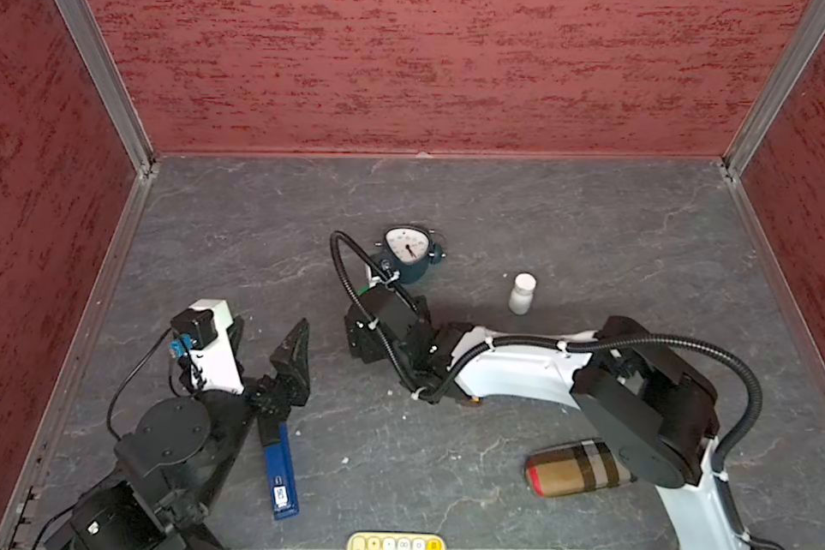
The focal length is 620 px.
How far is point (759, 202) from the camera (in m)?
1.213
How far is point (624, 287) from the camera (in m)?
1.054
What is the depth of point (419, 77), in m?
1.114
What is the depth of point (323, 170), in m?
1.225
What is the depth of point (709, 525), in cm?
59.0
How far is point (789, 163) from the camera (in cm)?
111.0
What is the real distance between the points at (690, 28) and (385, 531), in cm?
91.2
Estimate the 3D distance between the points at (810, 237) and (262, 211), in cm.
96.1
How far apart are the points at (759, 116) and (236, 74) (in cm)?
97.4
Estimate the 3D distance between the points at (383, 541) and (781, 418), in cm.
60.5
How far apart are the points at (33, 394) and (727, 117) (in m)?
1.293
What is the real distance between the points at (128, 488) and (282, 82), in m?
0.760
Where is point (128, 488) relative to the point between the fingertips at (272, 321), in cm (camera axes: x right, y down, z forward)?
-9.4, 12.3, -14.8
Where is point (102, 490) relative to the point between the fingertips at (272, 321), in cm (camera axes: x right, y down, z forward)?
-11.4, 12.2, -15.4
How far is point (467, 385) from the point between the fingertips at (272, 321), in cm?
22.9
